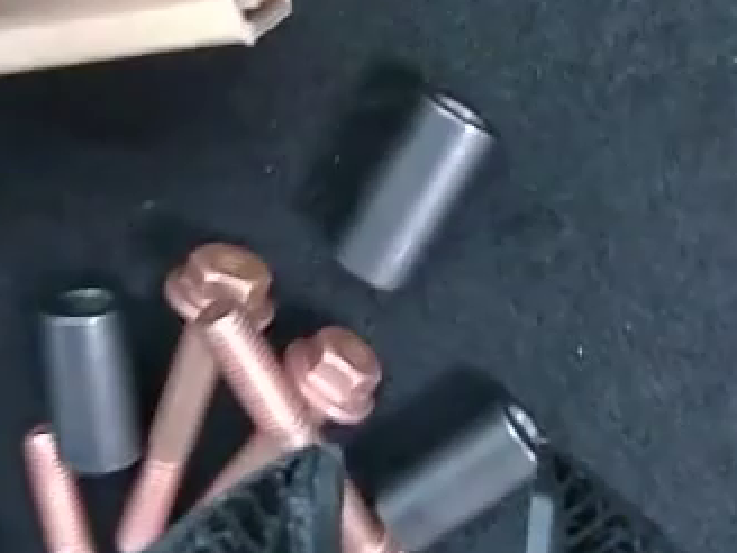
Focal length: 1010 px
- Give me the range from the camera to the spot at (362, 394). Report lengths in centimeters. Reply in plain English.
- The depth is 20.2 cm.
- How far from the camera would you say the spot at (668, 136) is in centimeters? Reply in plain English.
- I'd estimate 18.9 cm.
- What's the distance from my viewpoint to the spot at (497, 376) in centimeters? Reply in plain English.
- Approximately 20.9 cm.
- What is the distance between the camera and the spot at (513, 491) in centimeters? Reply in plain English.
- Looks like 21.7 cm.
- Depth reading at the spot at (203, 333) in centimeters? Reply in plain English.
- Its depth is about 20.1 cm.
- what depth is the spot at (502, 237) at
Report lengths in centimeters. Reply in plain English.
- 20.0 cm, roughly.
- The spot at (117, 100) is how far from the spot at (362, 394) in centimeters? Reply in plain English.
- They're about 7.4 cm apart.
